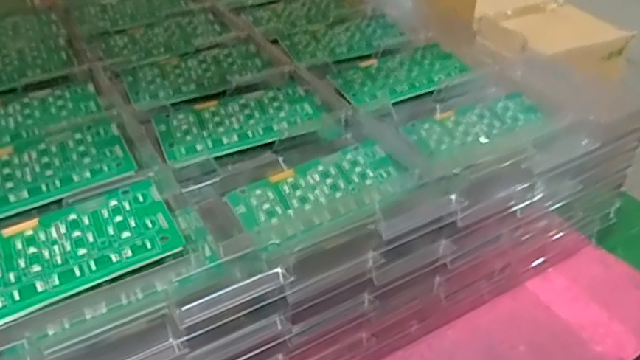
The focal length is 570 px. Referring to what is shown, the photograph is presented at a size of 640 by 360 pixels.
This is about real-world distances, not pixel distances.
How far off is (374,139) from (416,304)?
0.329ft

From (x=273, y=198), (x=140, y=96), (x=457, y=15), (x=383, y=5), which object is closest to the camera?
(x=273, y=198)

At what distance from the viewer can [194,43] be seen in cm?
42.8

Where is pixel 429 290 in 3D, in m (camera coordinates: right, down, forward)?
(0.064, 0.065, 0.331)

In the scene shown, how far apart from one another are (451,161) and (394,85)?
76 millimetres

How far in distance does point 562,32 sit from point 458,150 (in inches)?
60.41

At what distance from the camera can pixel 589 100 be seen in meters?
1.58

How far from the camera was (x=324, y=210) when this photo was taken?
295 mm

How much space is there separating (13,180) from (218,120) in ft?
0.37

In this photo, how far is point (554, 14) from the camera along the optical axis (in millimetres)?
1659

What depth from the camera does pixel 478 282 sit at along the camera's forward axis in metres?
0.35

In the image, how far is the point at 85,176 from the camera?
0.29 m

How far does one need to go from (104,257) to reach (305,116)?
0.15 meters

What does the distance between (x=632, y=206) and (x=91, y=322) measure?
1.225 ft

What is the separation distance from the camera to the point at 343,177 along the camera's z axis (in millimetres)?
312

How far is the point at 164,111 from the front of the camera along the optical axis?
34.5cm

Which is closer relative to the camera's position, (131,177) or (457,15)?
(131,177)

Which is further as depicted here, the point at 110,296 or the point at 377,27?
the point at 377,27

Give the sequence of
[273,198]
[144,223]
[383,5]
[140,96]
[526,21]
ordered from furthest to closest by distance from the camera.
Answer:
[526,21] > [383,5] > [140,96] > [273,198] > [144,223]

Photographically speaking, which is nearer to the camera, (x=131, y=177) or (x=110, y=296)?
(x=110, y=296)

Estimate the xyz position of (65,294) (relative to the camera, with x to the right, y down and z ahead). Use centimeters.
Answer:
(-10.7, 4.8, 23.8)

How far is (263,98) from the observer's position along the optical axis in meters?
0.35

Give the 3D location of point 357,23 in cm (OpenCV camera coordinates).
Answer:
(3.0, -12.4, 44.9)
